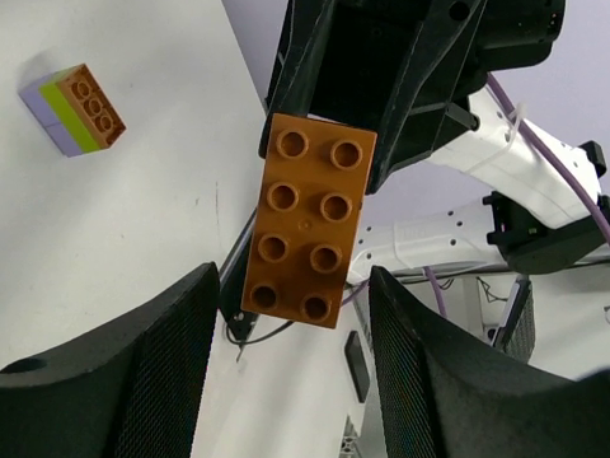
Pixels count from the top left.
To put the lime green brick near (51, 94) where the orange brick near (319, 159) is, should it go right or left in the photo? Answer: right
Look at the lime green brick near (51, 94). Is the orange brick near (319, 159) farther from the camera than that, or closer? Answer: closer
